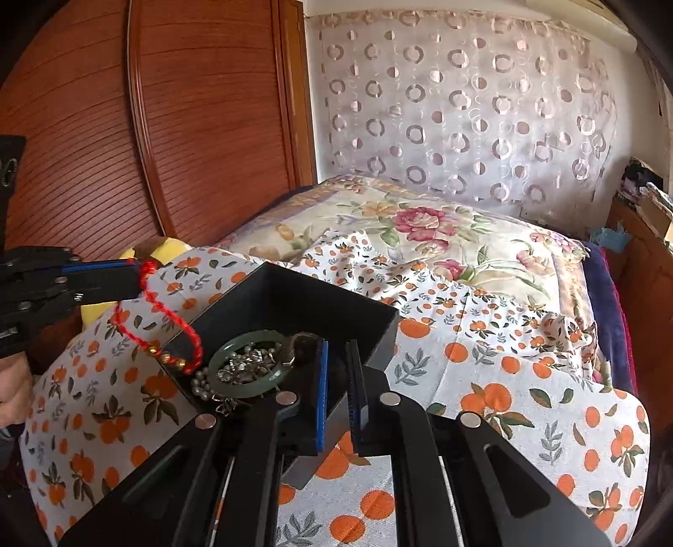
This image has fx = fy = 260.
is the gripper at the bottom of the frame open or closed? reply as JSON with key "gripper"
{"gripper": "open"}
How far away does the orange-print sheet at (x=483, y=378) sit from the point where this was shot in inches?
6.8
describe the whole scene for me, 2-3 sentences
A bedroom seen from a gripper camera, with a black open box of jewelry resting on a white sheet printed with oranges. At left, a second gripper holds a red beaded string by the box. Behind are a bed with a floral cover, a wooden wardrobe and a curtain with a ring pattern.
i need the depth for the spot at (x=359, y=77)
Report lengths in inches.
59.3
Can you measure the orange-print sheet at (x=483, y=378) to the wooden wardrobe at (x=189, y=126) in inches?
40.4
Which of these is closer to the viewer: the black open box at (x=294, y=294) or the spot at (x=441, y=217)?
black open box at (x=294, y=294)
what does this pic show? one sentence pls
A bedroom where a black open box with jewelry in it sits on an orange-print sheet, with one gripper in front and another at left holding a red beaded string.
